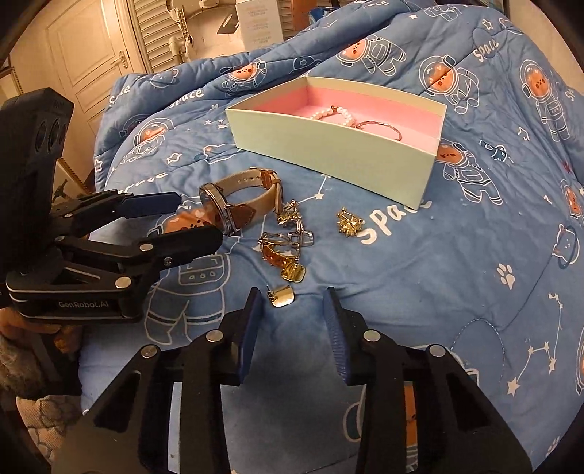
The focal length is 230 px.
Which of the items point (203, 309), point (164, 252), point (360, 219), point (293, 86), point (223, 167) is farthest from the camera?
point (293, 86)

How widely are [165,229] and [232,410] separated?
5.58 inches

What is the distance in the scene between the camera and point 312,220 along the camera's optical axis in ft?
0.52

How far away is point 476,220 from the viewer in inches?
5.36

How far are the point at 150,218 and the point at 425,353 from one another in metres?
0.22

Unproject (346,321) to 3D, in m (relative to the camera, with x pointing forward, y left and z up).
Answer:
(0.088, -0.023, -0.036)

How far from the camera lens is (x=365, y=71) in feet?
0.90

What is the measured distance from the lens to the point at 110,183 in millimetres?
224

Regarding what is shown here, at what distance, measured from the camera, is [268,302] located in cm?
12.2

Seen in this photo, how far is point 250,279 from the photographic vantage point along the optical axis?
5.20 inches

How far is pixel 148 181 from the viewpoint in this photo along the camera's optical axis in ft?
0.69

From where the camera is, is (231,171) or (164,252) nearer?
(164,252)

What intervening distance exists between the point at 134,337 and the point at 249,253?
0.320 feet

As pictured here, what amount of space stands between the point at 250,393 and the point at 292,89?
0.32 m

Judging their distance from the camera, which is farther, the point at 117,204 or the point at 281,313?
the point at 117,204

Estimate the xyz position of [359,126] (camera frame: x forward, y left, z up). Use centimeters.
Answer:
(23.9, -8.2, 13.1)

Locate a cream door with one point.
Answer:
(91, 55)

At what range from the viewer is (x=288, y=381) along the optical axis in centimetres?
9.3
